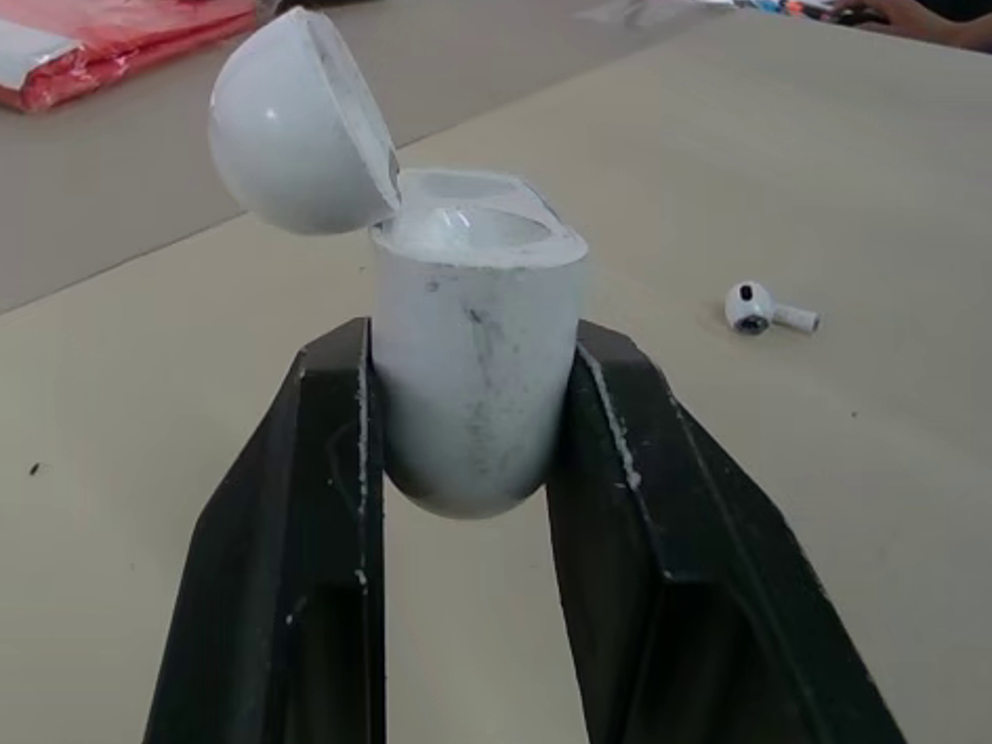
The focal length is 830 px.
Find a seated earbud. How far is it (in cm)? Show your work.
Location: (753, 307)
Opposite edges: (726, 308), (806, 308)
Span in the image = 806 - 726 = 80 px
Physical span: about 2.4 cm
Distance from the camera = focal length * physical span / span in the image = 830 * 2.4 / 80 = 24.9 cm
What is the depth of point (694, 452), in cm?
6.9
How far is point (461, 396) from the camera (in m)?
0.076
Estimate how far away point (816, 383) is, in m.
0.219
